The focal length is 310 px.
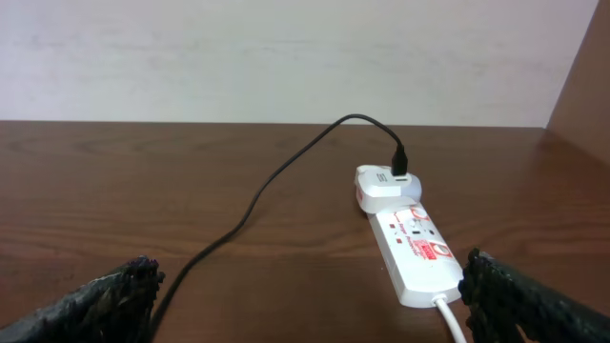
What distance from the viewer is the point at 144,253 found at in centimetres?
32.1

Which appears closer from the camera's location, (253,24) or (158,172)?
(158,172)

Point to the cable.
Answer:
[272, 177]

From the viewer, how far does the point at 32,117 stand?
23.26 inches

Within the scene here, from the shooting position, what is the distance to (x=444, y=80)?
59.3 cm

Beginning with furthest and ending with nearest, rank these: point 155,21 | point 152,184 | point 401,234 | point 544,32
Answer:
point 544,32
point 155,21
point 152,184
point 401,234

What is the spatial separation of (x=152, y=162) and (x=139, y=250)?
0.192 meters

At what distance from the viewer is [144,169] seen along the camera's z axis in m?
0.464

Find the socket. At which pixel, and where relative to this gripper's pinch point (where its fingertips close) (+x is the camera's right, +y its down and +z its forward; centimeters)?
(411, 244), offset (10.9, 3.9, 21.2)

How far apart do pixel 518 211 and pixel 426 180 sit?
4.74 inches

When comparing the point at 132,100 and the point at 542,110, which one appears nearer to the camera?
the point at 132,100

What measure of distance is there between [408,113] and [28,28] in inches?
27.30

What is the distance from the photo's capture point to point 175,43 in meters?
0.535

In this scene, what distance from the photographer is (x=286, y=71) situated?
0.571 meters

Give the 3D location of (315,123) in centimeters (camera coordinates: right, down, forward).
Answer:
(2.8, -9.4, 62.6)

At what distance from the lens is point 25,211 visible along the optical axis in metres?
0.373

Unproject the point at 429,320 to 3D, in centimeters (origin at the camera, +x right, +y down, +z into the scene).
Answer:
(10.9, 13.0, 26.4)

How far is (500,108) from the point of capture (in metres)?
0.628

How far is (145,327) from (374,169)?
308 millimetres
